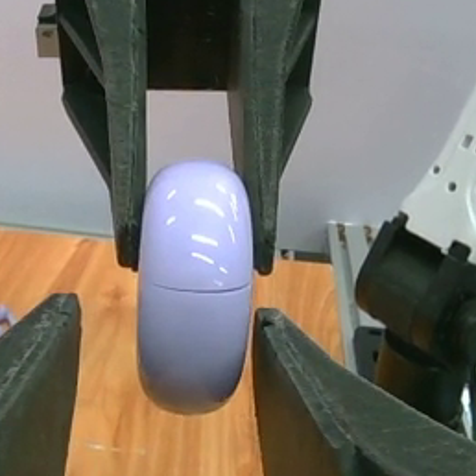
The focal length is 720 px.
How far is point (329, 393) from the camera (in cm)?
9.4
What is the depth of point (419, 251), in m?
0.47
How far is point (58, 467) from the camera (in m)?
0.13
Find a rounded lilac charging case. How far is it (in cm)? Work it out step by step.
Pixel: (196, 227)
Edges: (195, 161), (195, 412)
Apparent size = 412 - 161 = 251 px
Actual size: about 4.5 cm
Distance from the camera = focal length * actual size / apparent size = 720 * 4.5 / 251 = 12.9 cm
